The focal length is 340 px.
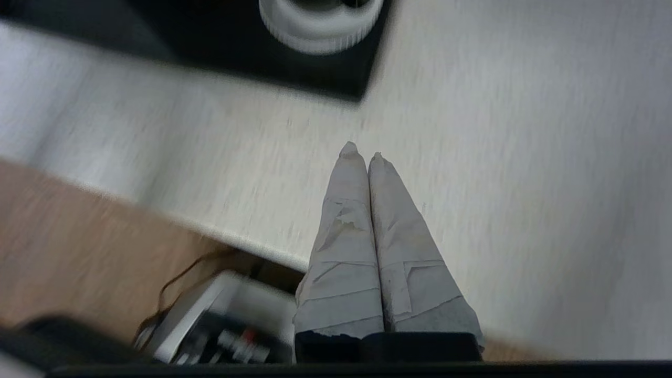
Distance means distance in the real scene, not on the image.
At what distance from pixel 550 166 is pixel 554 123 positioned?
0.031 metres

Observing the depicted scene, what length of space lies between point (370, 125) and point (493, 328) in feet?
0.519

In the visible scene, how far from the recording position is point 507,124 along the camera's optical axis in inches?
9.31

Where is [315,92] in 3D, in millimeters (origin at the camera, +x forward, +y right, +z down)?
(263, -18, -76)

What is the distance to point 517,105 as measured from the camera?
0.239 metres

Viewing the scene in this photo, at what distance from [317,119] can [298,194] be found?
0.059 m

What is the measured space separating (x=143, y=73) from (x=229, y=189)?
13.7cm

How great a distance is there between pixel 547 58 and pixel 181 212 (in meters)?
0.294

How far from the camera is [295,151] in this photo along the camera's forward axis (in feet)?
0.835

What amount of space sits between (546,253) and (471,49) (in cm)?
15.5

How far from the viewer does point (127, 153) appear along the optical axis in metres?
0.275

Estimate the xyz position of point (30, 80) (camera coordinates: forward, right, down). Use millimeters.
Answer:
(302, -278, -100)

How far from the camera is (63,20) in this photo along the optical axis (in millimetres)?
311

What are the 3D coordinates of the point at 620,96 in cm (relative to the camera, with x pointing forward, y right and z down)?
(23.0, 19.4, -6.5)

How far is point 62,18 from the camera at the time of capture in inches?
12.27

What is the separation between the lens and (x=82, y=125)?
28.7 cm

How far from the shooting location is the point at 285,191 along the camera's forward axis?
249mm

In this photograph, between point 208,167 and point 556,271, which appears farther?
point 208,167

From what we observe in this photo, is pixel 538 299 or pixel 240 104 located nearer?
pixel 538 299

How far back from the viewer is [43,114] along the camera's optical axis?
0.962ft

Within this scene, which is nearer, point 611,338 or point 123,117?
point 611,338
